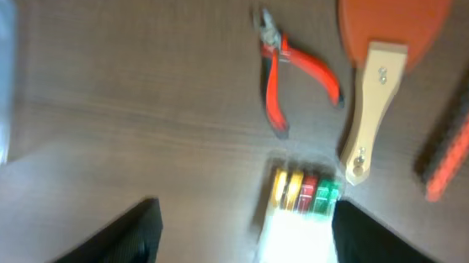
the wooden handle @ <379, 76> side-to-side offset (cm; count right as positive) = +12.1
left or right the orange-and-black pliers = right
end effector to the orange-and-black pliers axial (cm) = 17.0
